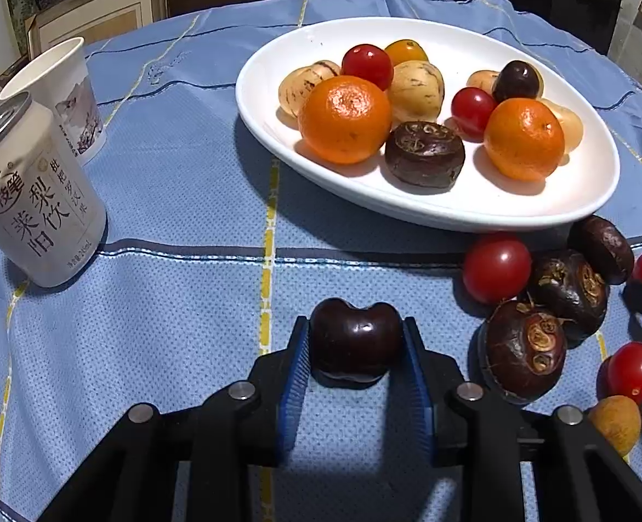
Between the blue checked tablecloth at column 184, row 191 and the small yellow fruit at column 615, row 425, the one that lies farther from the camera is the blue checked tablecloth.
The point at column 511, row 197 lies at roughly 15.8 cm from the camera.
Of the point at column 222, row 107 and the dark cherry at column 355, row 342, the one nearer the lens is the dark cherry at column 355, row 342.
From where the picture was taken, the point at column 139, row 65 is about 29.3 cm away.
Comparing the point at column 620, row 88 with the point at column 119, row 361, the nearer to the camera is the point at column 119, row 361.
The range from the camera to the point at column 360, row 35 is 24.9 cm.
